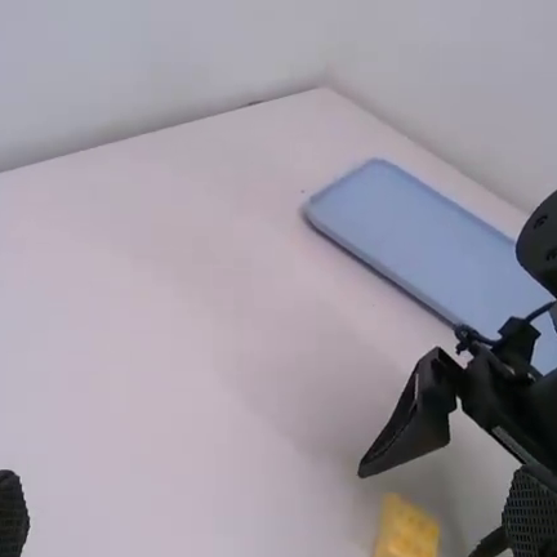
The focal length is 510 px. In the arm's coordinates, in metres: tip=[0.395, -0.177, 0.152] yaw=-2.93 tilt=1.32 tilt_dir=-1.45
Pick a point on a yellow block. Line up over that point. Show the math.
Yellow block: pixel (410, 531)
Spot straight below the gripper: below the picture
Gap right in the picture ≈ 0.152 m
Gap up in the picture ≈ 0.091 m
Picture right, in the arm's axes = (cos(yaw), sin(yaw)) = (cos(-2.93), sin(-2.93)) = (-0.978, -0.210)
Picture up, in the arm's axes = (-sin(yaw), cos(yaw)) = (0.210, -0.978)
Move = gap right × picture right + gap up × picture up = 0.152 × (-0.978, -0.210) + 0.091 × (0.210, -0.978) = (-0.130, -0.121) m
New position = tip + move = (0.395, -0.177) + (-0.130, -0.121) = (0.265, -0.298) m
Length of the move = √((-0.130)² + (-0.121)²) = 0.178 m
Lined up before moving (within 0.02 m)? 0.178 ≥ 0.02, so no
